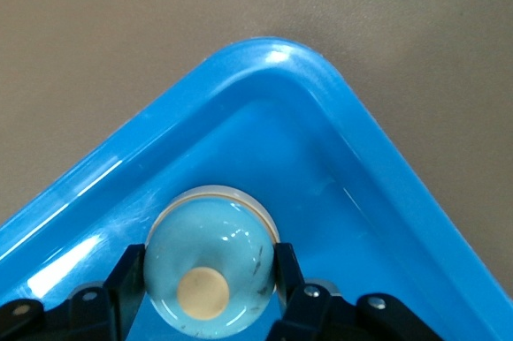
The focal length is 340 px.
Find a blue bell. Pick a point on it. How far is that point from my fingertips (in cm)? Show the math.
Where the fingertips would meet: pixel (209, 258), depth ≈ 16.4 cm
Blue bell: pixel (210, 269), depth ≈ 12.7 cm
Ahead = object depth − fingertip depth = 12.7 − 16.4 = -3.7 cm
Right of the fingertips ≈ 0.3 cm
Down from the fingertips ≈ -0.9 cm
Total distance = √(ahead² + right² + down²) = √((-3.7)² + 0.3² + (-0.9)²) = 3.8 cm
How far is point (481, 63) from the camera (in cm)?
16.0
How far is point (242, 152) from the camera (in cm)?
16.9
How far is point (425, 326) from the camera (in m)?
0.094
